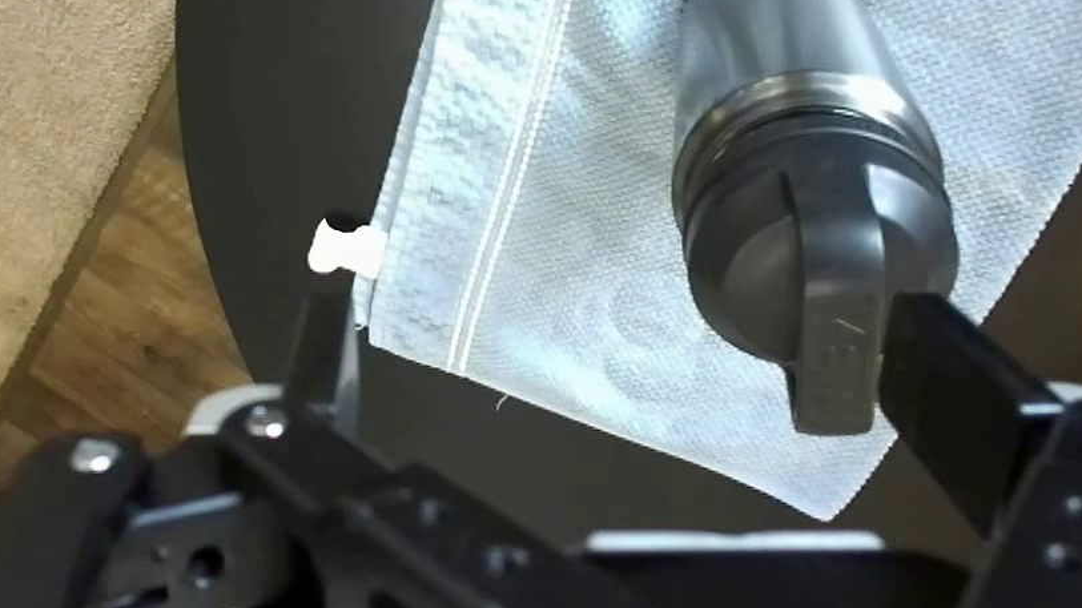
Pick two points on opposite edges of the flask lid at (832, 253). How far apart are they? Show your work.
Actual size ≈ 7.2 cm
Edge pixels: (730, 340), (932, 170)
Size in the image = √((932 - 730)² + (340 - 170)²) = 264 px
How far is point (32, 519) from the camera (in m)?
0.097
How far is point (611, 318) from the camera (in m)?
0.590
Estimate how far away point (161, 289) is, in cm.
168.7
